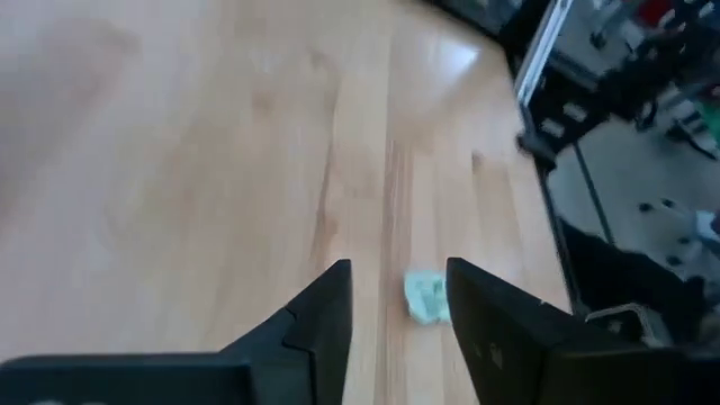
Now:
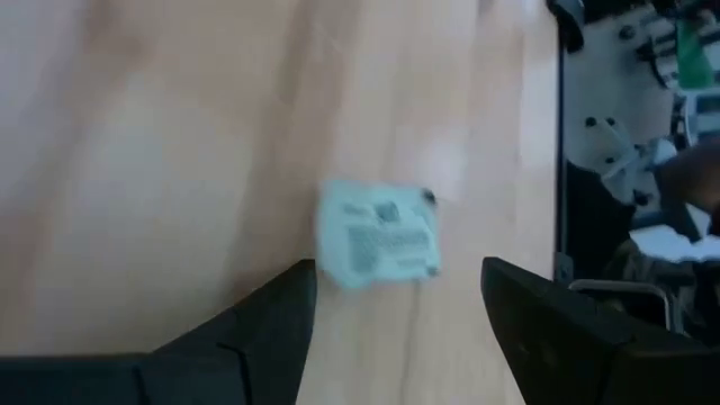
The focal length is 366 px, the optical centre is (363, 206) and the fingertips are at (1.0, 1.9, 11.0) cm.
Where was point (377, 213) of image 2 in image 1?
[434, 286]
